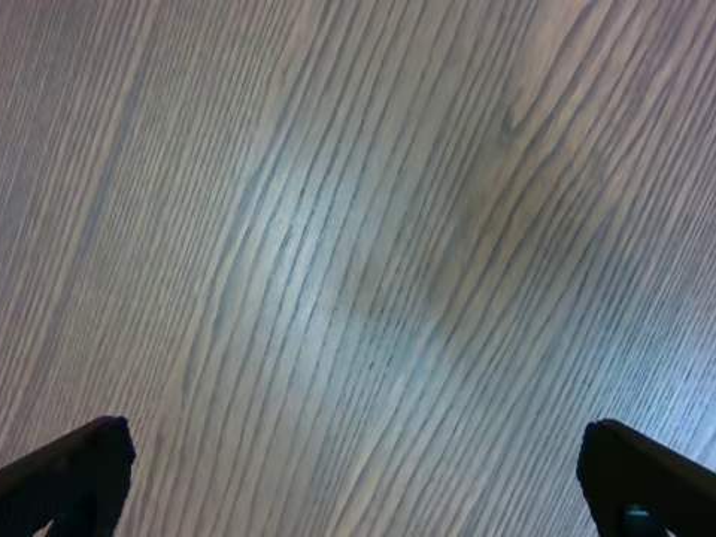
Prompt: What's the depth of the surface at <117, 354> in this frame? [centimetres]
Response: 29.5

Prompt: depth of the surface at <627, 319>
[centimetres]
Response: 26.2

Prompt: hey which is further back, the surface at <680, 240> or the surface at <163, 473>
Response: surface at <163, 473>

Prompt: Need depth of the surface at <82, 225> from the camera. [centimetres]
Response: 29.0

